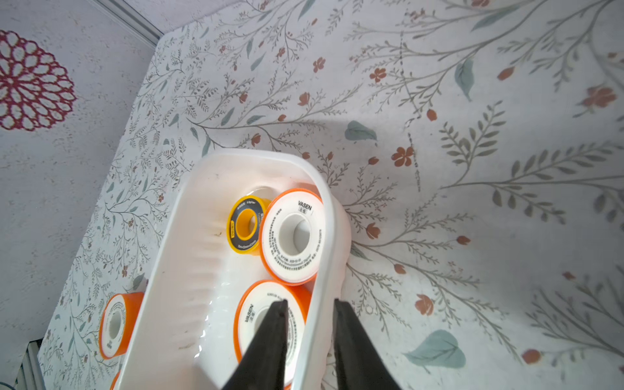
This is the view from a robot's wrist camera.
If this photo were printed and then turned round through a full circle, which side would the shallow white plastic storage tub near (180, 355) be on, right or left?
=> Left.
Should the camera pan right to bring the shallow white plastic storage tub near (180, 355) to the centre of the shot?
=> No.
